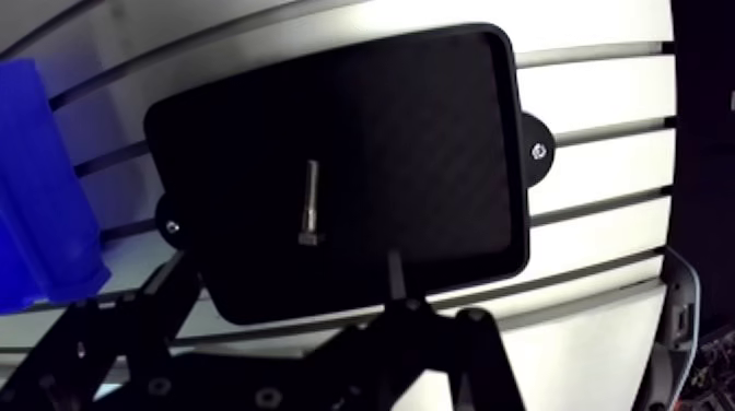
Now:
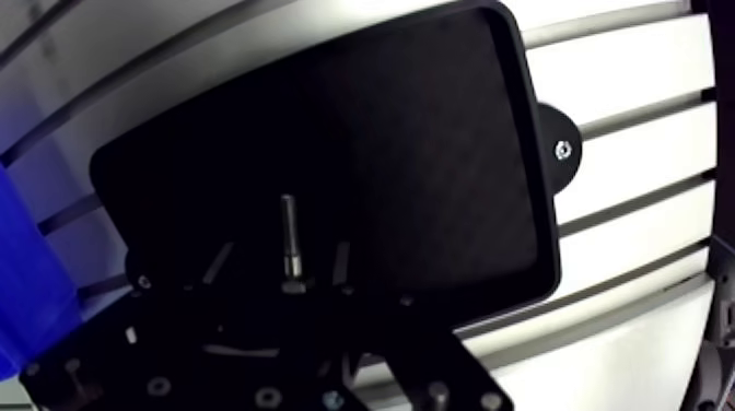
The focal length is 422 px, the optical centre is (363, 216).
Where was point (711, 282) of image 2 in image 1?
[663, 286]
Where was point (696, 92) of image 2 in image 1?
[659, 119]
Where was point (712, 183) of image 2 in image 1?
[668, 198]
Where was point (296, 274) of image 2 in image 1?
[311, 229]
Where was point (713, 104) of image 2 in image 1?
[673, 131]
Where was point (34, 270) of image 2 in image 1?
[67, 206]
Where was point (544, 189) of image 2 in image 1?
[520, 182]
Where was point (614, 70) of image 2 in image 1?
[588, 93]
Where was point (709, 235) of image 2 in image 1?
[663, 244]
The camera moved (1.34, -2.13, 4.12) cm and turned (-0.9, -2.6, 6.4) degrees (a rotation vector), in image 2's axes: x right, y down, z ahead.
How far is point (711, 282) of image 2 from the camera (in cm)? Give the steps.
In image 1: (663, 286)
Lens distortion: too large to triangulate
Depth ≈ 20.9 cm
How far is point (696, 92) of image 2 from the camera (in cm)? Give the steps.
In image 1: (659, 119)
Lens distortion: too large to triangulate
Depth ≈ 17.0 cm
